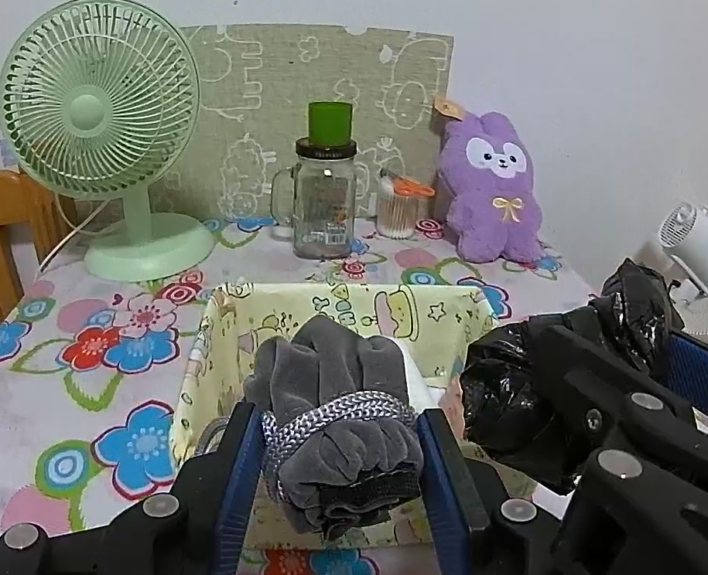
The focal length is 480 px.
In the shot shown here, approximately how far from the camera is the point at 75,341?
1.341ft

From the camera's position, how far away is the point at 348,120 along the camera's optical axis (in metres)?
0.520

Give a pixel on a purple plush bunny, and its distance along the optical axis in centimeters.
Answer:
(494, 188), 58.8 centimeters

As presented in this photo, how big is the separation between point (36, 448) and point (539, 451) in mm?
346

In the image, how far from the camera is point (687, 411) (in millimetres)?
75

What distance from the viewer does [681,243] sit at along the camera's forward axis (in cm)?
64.1

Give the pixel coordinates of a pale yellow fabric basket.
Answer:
(331,307)

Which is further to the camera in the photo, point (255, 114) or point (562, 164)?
point (562, 164)

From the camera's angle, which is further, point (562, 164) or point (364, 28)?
point (562, 164)

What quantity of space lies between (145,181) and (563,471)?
46.9 centimetres

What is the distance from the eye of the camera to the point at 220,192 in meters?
0.667

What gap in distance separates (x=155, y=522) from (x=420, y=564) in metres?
0.233

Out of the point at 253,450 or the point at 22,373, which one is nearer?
the point at 253,450

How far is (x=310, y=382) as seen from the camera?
11.8 cm

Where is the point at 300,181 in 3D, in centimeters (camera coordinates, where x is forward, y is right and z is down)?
(54.0, -6.1, -12.3)

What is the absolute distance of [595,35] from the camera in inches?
23.91

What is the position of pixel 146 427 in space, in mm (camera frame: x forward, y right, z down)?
(326, -156, 106)

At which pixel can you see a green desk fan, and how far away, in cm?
(99, 118), 37.6 cm

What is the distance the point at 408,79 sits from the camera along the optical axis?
2.041 ft
